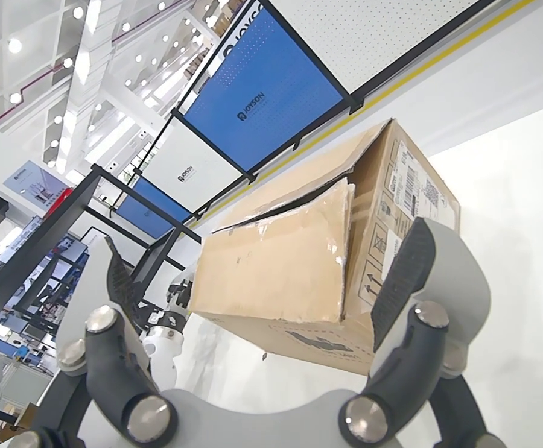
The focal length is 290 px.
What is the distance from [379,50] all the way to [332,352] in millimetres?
2364

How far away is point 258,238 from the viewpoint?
0.354 m

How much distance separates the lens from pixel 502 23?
1534 mm

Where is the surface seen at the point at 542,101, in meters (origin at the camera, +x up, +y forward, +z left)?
(0.481, 1.078, -1.080)

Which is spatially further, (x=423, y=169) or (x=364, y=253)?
(x=423, y=169)

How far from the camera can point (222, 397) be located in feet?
1.776

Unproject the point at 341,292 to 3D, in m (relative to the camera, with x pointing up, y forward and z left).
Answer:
(-0.054, 0.225, -0.052)

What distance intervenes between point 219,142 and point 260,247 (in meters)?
2.976

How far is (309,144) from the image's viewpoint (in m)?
2.692

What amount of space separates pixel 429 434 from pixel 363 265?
176 mm

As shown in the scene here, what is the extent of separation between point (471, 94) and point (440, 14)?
2.699 feet

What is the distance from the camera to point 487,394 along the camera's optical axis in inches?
9.92

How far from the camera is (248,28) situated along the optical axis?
2.168 metres

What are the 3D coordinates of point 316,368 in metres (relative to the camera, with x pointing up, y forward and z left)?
(-0.202, 0.417, -0.060)

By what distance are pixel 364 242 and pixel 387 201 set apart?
5.5cm

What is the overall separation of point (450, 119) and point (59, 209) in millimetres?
1728

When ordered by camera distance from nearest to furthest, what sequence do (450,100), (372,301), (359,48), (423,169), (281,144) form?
(372,301) → (423,169) → (450,100) → (359,48) → (281,144)

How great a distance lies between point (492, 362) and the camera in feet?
0.860

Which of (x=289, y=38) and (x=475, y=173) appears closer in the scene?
(x=475, y=173)

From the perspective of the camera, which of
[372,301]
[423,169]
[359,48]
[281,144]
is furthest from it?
[281,144]

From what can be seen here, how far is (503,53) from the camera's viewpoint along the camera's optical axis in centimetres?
140.2

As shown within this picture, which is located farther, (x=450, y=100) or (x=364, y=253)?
(x=450, y=100)

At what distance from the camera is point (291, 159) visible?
2800mm
